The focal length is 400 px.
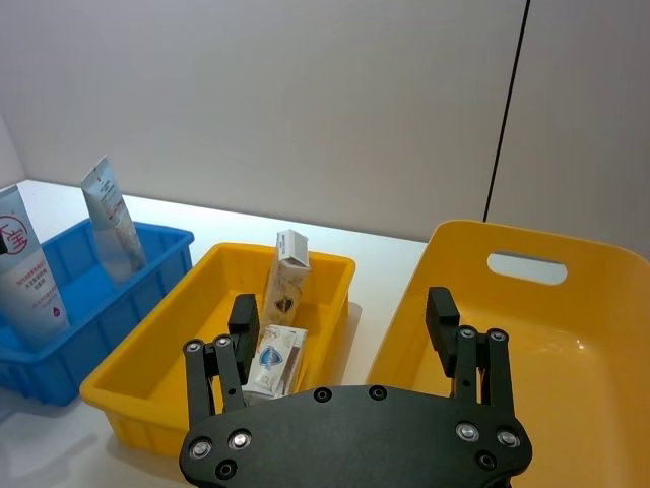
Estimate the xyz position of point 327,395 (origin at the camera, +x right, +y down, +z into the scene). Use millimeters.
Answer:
(0, 46, 120)

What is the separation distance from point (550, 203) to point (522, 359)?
23.4 centimetres

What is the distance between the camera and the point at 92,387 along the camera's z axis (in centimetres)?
32.1

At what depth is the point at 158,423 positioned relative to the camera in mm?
292

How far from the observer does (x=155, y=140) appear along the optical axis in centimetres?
69.9

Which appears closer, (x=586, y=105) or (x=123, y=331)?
(x=123, y=331)

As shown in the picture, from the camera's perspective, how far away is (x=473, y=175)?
0.556 meters

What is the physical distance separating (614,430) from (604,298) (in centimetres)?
13.3

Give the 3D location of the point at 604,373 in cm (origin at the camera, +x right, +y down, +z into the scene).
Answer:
(28.1, 13.2, 40.0)

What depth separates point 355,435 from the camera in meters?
0.107

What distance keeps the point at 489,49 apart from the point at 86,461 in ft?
1.932

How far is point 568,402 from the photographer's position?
0.384 m

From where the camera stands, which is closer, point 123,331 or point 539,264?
point 123,331

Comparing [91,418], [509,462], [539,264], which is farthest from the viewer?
[539,264]

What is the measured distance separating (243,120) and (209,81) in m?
0.075

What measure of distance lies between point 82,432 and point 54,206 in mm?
524

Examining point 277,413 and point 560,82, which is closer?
point 277,413

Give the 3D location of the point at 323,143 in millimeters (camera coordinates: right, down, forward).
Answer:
(-5, -151, 607)

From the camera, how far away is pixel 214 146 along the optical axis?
2.198 ft

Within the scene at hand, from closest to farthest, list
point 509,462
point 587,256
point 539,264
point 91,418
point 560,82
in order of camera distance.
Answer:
point 509,462 < point 91,418 < point 587,256 < point 560,82 < point 539,264

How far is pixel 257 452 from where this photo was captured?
0.104 metres

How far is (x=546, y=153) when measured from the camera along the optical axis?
1.679ft

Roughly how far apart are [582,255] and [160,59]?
25.03 inches
